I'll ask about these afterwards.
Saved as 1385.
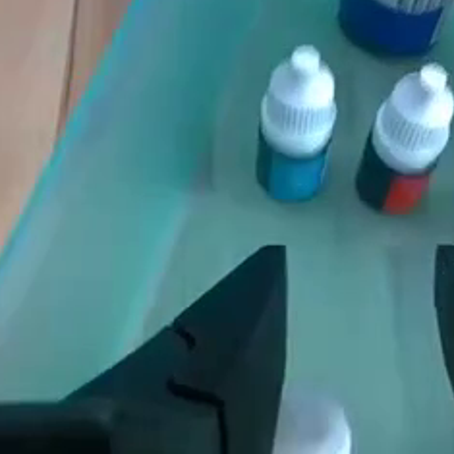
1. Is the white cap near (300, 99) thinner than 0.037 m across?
Yes.
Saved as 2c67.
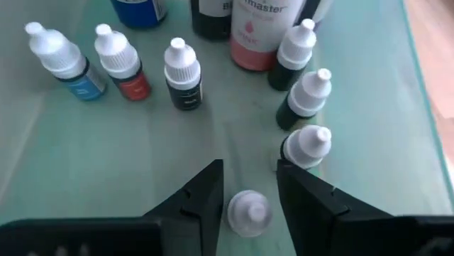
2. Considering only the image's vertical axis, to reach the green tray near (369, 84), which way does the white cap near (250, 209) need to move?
up
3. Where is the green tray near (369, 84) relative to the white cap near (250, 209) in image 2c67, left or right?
right
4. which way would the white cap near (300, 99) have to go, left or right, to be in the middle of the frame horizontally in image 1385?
left
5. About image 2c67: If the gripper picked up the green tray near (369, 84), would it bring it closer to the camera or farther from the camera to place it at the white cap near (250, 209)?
closer
